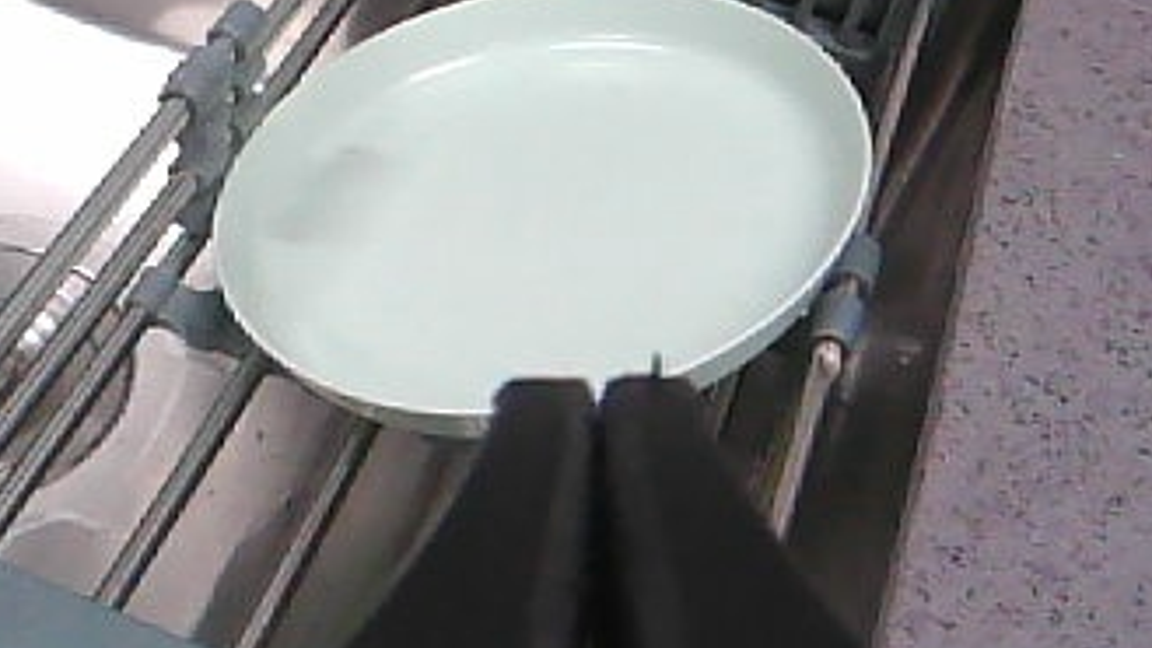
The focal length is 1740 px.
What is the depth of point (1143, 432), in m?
0.414
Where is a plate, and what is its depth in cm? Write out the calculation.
Pixel: (593, 180)
Endpoints: (218, 272), (868, 129)
Size in pixels = √((868 - 218)² + (272 - 129)²) = 666 px
Real size ≈ 17.8 cm
Depth = focal length × real size / size in pixels = 1740 × 17.8 / 666 = 46.5 cm
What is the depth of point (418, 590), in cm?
8.8
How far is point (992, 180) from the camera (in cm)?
47.0
